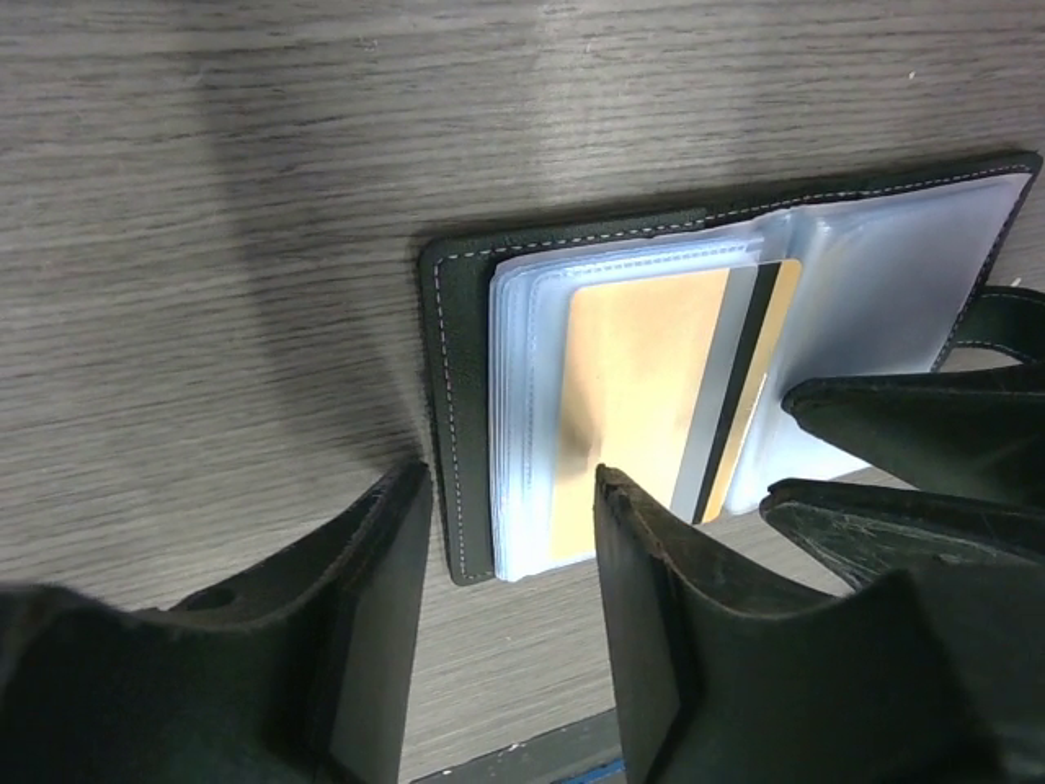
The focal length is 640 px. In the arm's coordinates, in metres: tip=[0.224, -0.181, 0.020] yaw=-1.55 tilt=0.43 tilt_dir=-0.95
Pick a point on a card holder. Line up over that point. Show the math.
Card holder: at (459, 268)
Spot straight below the gripper: (506, 468)
Gap right in the image: about -0.009 m
Gap up in the image: about 0.051 m
Image right, in the arm's axes = (cos(yaw), sin(yaw)) = (cos(-1.55), sin(-1.55)) = (0.021, -1.000)
Image up, in the arm's axes = (-sin(yaw), cos(yaw)) = (1.000, 0.021)
Move = gap right * image right + gap up * image up = -0.009 * (0.021, -1.000) + 0.051 * (1.000, 0.021) = (0.051, 0.010) m
New position = tip + move = (0.224, -0.181) + (0.051, 0.010) = (0.275, -0.171) m
Length of the move = sqrt(0.051^2 + 0.010^2) = 0.052 m
Lined up before moving (within 0.02 m)? 0.052 >= 0.02, so no
